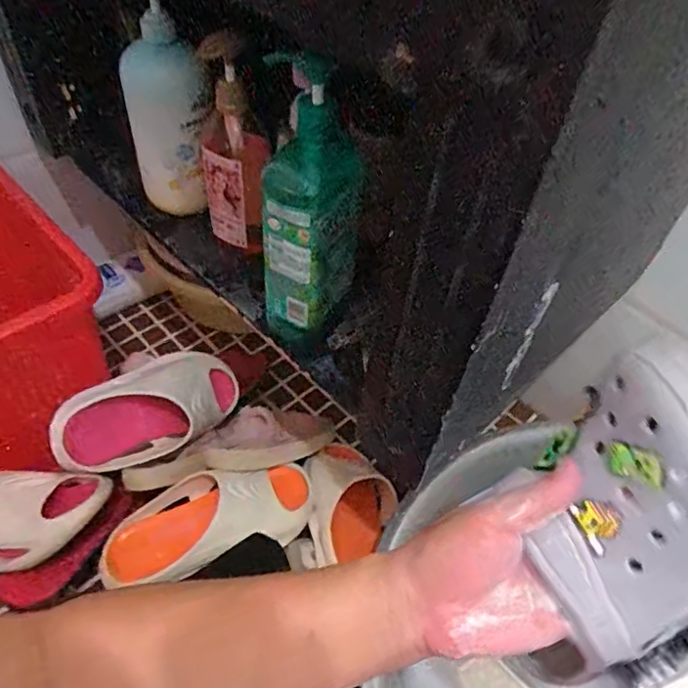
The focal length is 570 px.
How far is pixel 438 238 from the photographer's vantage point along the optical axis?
55.5 centimetres

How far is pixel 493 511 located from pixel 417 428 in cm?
39.2

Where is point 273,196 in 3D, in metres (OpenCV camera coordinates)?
(-0.059, -0.123, 0.475)

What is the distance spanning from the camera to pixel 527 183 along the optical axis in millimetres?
548

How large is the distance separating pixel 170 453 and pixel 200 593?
1.594ft

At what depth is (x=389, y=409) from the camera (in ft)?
2.19

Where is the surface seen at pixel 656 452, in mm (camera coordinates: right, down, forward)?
(145, 50, 263)

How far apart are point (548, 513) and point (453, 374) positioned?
0.37 metres

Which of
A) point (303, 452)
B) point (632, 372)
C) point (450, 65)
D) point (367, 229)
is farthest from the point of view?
point (303, 452)

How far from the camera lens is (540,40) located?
448 mm

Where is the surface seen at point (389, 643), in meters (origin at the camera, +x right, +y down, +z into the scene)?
(0.023, 0.153, 0.290)

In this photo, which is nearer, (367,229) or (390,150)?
(390,150)

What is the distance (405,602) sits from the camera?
0.29 m

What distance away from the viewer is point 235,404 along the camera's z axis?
88.4cm

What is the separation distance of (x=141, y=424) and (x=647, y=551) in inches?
24.67

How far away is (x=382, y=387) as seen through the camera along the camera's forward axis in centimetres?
65.3

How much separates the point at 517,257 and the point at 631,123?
0.539ft

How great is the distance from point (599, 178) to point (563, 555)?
1.424ft

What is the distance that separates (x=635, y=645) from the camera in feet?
0.97

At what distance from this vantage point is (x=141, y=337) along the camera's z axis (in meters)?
1.07

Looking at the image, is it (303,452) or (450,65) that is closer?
(450,65)

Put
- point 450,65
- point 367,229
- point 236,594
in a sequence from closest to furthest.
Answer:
point 236,594 < point 450,65 < point 367,229

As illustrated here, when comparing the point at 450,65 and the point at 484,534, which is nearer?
the point at 484,534
